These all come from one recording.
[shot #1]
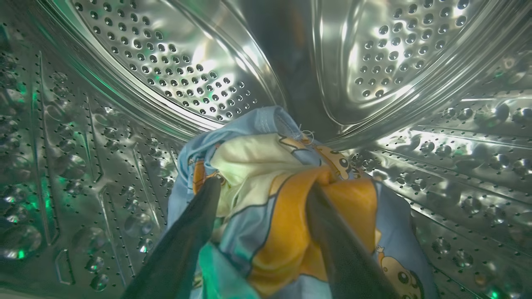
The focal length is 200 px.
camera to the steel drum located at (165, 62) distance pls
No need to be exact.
264 millimetres
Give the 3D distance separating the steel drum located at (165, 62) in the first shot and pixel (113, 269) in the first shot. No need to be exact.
239 millimetres
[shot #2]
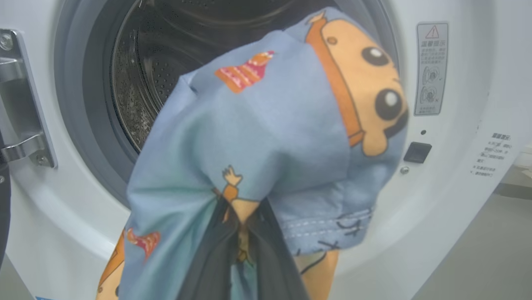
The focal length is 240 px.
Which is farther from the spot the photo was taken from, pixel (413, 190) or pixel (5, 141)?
pixel (413, 190)
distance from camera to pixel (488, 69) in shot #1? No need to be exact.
184 millimetres
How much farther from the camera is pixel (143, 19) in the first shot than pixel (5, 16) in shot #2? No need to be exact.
63 millimetres
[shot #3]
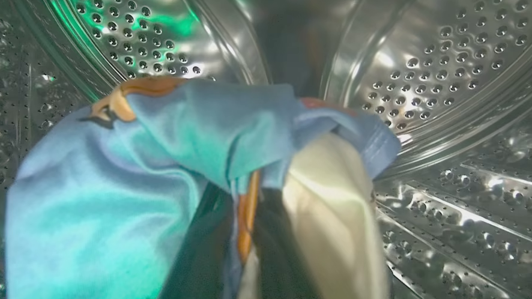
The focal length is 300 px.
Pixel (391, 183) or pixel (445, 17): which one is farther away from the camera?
pixel (391, 183)
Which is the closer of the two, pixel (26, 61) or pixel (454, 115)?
pixel (26, 61)
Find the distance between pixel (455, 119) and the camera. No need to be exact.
301 millimetres
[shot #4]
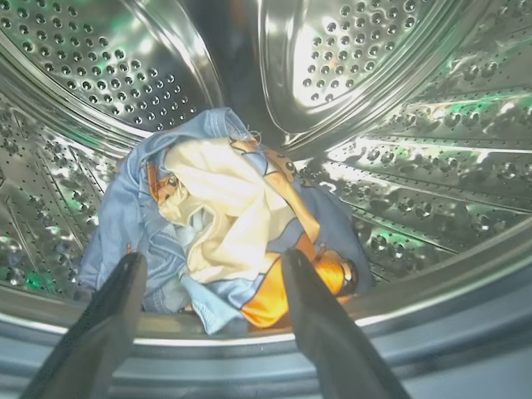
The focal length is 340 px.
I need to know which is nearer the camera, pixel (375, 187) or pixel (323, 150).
pixel (375, 187)
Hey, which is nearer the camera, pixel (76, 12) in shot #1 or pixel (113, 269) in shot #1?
pixel (113, 269) in shot #1
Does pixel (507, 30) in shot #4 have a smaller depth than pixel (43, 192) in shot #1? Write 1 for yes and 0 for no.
0
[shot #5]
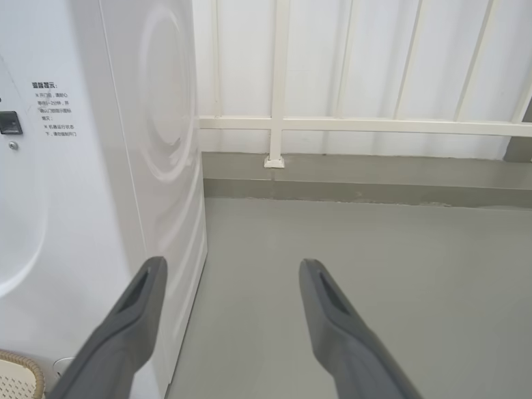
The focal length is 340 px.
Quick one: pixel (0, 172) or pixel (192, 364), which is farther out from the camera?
pixel (192, 364)
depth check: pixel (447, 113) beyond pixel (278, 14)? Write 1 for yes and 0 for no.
1
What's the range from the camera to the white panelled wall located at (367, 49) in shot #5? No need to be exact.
969 millimetres
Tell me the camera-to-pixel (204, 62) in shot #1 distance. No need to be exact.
263 millimetres
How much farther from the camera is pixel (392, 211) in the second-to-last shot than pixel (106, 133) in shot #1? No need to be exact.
85 millimetres
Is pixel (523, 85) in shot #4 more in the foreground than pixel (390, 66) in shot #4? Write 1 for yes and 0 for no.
1
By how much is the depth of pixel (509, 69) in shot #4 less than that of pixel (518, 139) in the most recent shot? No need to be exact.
855 millimetres
